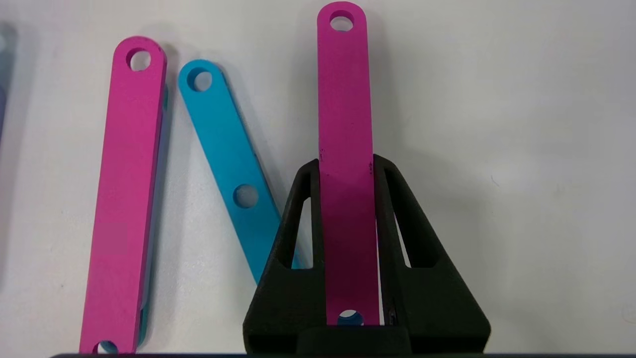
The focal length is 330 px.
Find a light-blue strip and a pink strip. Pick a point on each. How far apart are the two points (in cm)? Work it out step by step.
Light-blue strip: at (226, 164), depth ≈ 13.0 cm
Pink strip: at (345, 124), depth ≈ 12.4 cm
Offset in the image plane ≈ 5.0 cm
Depth offset = 13.0 - 12.4 = 0.6 cm
Straight-line distance = √(offset in the image plane² + depth offset²) = √(5.0² + 0.6²) = 5.0 cm
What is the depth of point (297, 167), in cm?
13.7
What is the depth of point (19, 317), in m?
0.133
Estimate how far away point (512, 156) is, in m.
0.139
